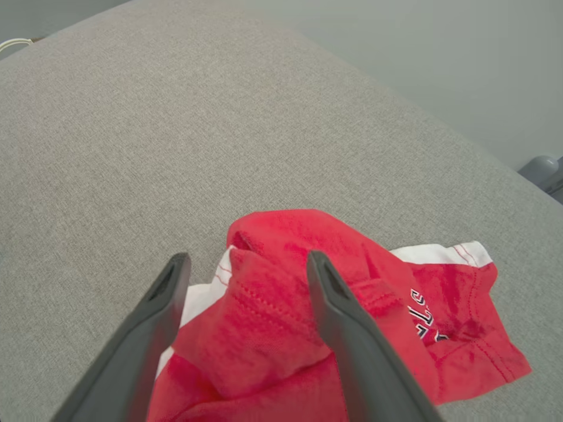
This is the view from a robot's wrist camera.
* **depth of the spot at pixel column 325, row 210:** 249 millimeters
* **depth of the spot at pixel column 260, row 228:** 170 millimeters
* **depth of the spot at pixel column 316, row 238:** 176 millimeters
* **depth of the spot at pixel column 2, row 138:** 254 millimeters
